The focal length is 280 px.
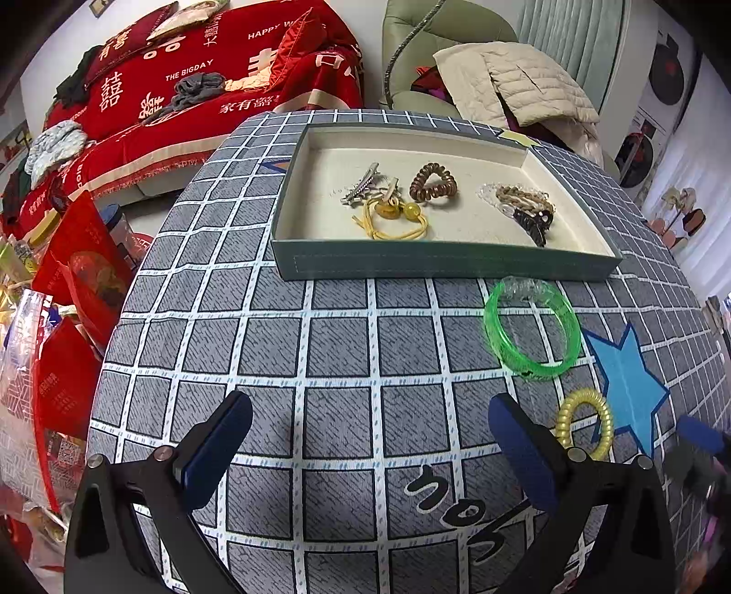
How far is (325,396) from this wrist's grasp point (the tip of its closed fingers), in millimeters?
25

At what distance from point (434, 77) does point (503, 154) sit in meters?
0.772

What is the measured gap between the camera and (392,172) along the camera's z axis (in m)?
0.258

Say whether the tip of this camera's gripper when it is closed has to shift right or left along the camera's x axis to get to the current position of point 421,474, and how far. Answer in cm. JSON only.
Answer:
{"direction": "right", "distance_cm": 2.6}

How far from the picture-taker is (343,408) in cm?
13.7

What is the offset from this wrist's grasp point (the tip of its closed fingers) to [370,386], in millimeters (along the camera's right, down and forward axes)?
(1, 4, 13)

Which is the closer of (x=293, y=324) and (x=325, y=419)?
(x=325, y=419)

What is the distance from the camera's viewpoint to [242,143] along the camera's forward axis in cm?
30.1

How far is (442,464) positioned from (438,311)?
0.091m

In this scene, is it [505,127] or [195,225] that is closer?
[195,225]

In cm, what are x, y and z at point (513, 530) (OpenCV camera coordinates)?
(7.5, 11.3, 9.9)

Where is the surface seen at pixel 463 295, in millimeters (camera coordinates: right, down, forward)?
(63, -11, 180)

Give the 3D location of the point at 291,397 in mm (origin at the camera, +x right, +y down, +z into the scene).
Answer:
(-40, 44, 138)

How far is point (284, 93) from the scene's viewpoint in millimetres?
662

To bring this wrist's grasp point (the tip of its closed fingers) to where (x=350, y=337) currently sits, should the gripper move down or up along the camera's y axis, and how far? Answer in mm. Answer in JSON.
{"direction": "up", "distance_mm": 21}

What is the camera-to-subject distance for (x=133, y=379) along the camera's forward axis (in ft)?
0.429

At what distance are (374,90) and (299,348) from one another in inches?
64.89

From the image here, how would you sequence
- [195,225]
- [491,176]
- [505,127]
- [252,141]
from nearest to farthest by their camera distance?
1. [195,225]
2. [491,176]
3. [252,141]
4. [505,127]

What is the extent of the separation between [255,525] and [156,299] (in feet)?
0.540

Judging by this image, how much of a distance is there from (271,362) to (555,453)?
5.48 inches

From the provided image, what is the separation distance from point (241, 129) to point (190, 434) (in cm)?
43.7

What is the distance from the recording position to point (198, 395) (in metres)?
0.132

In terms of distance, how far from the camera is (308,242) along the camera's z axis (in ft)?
0.496

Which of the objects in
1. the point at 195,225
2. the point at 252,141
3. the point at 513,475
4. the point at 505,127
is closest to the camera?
the point at 513,475

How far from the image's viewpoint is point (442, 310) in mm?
173

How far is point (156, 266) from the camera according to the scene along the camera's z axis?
0.598ft

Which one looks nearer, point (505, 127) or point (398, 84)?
point (505, 127)
